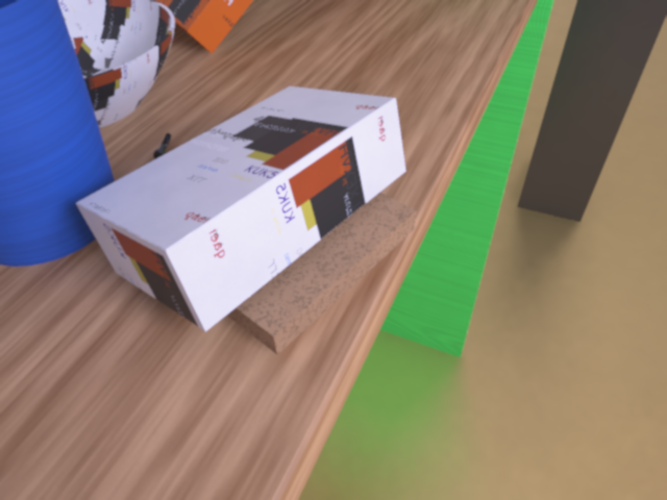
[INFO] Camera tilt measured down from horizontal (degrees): 45°
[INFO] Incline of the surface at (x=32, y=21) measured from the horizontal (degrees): 89°
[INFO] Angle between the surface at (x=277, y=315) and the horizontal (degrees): 0°
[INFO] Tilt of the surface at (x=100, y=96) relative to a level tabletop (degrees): 58°
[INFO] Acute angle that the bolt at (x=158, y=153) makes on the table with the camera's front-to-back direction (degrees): 3°
